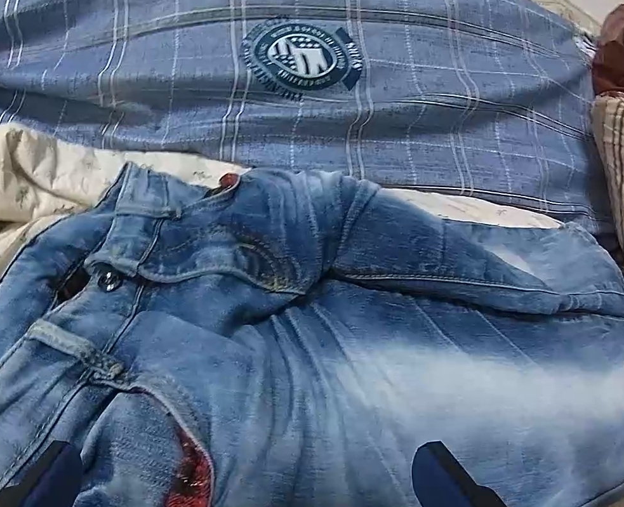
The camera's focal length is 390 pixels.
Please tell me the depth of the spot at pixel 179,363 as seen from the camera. Approximately 16.1cm
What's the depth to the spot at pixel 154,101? Approximately 42.0cm
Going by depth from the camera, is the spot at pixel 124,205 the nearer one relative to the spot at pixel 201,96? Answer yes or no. Yes
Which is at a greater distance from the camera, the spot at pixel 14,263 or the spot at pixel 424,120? The spot at pixel 424,120
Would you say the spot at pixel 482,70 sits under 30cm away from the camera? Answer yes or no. No
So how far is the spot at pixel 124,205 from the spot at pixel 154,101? Approximately 20.3cm
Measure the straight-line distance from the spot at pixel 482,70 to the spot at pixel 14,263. Approximately 62.4cm
